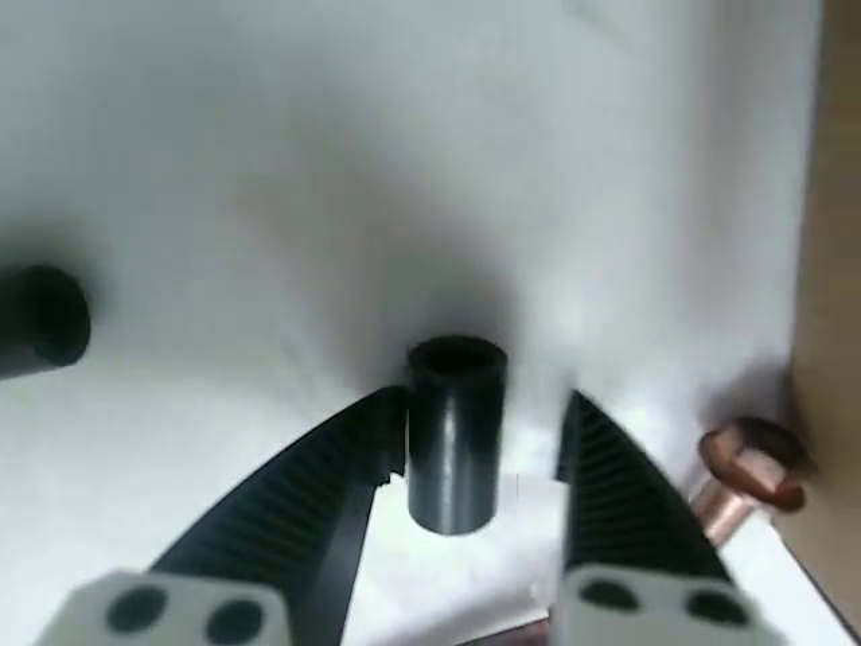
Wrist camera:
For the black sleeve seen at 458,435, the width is 2.0 centimetres.
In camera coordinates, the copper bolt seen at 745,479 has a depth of 12.8 centimetres.
